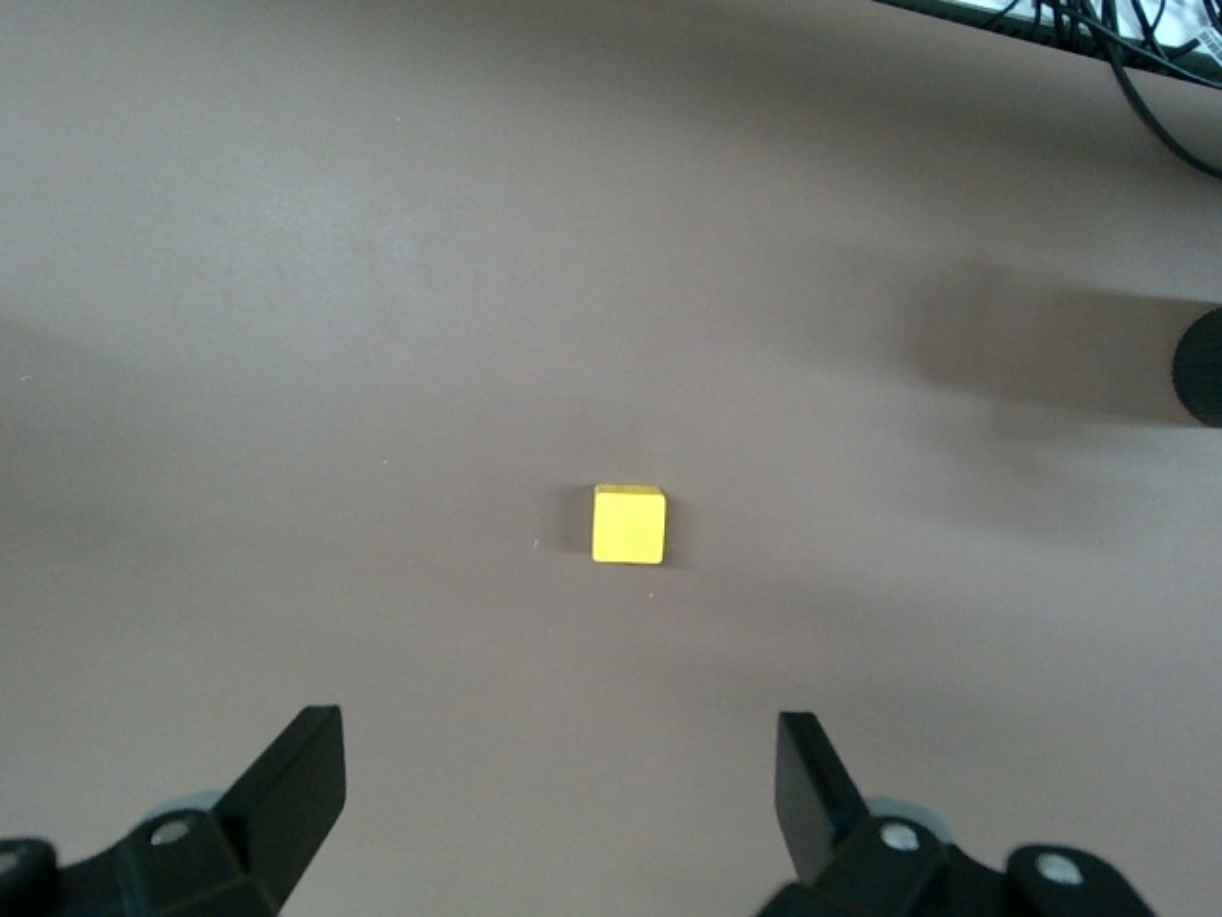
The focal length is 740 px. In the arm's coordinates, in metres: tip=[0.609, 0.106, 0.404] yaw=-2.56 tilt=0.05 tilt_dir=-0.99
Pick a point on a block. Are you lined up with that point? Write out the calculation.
Block: at (631, 511)
Spot straight below the gripper: (596, 514)
Offset right in the picture ≈ 0.024 m
Offset up in the picture ≈ 0.002 m
Picture right, in the arm's axes = (cos(yaw), sin(yaw)) = (cos(-2.56), sin(-2.56)) = (-0.836, -0.549)
Picture up, in the arm's axes = (-sin(yaw), cos(yaw)) = (0.549, -0.836)
Move = offset right × picture right + offset up × picture up = 0.024 × (-0.836, -0.549) + 0.002 × (0.549, -0.836) = (-0.019, -0.015) m
Goal = tip + move = (0.609, 0.106) + (-0.019, -0.015) = (0.590, 0.091) m
Distance to move = √((-0.019)² + (-0.015)²) = 0.024 m
Lined up (within 0.02 m)? 0.024 ≥ 0.02, so no
